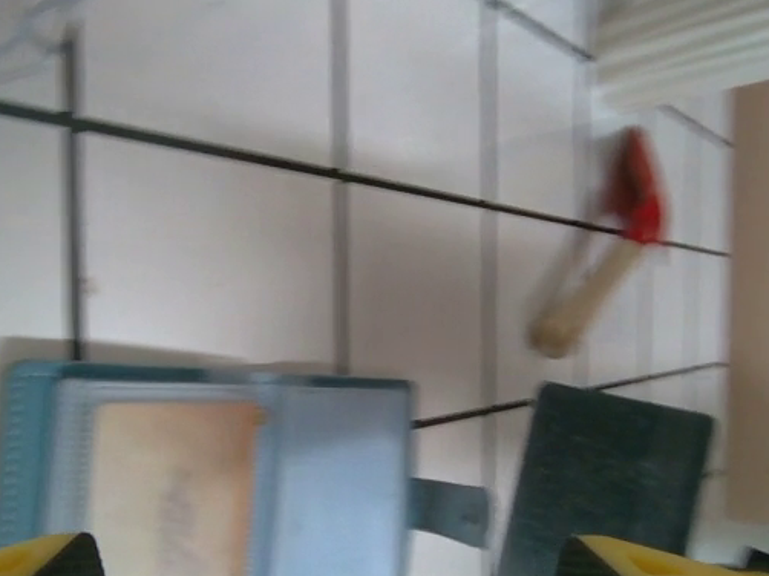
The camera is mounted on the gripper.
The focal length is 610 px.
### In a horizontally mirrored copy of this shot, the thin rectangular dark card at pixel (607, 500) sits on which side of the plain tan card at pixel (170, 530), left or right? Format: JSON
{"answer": "left"}

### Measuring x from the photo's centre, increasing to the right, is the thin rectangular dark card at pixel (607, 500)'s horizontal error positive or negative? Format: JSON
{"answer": "positive"}

